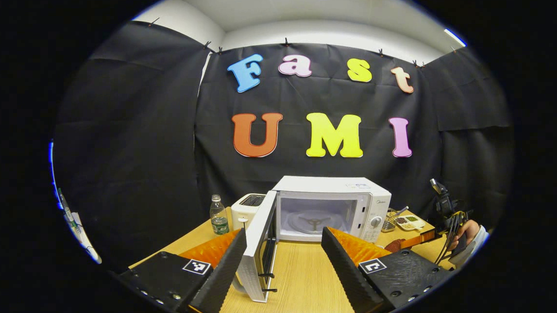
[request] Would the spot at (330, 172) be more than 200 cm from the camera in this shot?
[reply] No.
